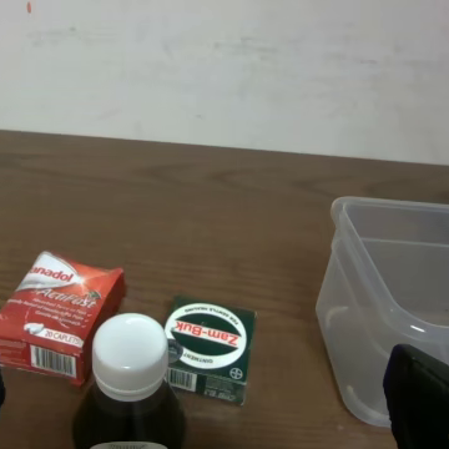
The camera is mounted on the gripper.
With x growing to the right, is centre_x minus the dark bottle @ column 129, row 415's x greater than zero? Answer: yes
Which side of the red box @ column 38, row 334 would you tap to send it toward the middle of the picture, right or left? Answer: left
